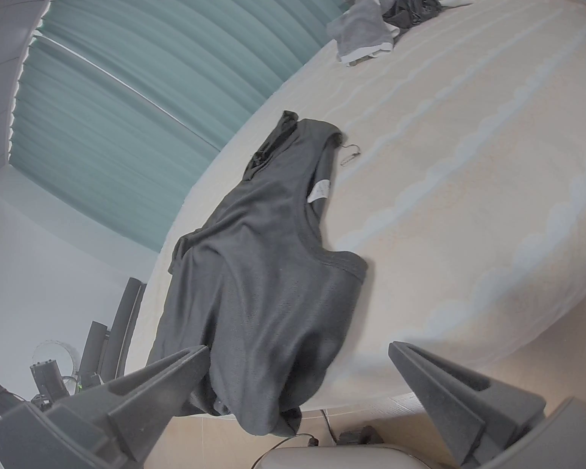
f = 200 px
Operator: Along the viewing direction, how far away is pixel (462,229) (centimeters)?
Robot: 9 cm.
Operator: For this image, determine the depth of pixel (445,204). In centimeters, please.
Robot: 10 cm.
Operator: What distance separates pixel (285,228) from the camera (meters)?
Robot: 0.20 m.
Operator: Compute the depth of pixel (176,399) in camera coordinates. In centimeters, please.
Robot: 5 cm.
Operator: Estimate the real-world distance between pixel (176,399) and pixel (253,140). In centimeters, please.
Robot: 66 cm.
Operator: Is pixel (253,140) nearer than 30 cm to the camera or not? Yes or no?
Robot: No.
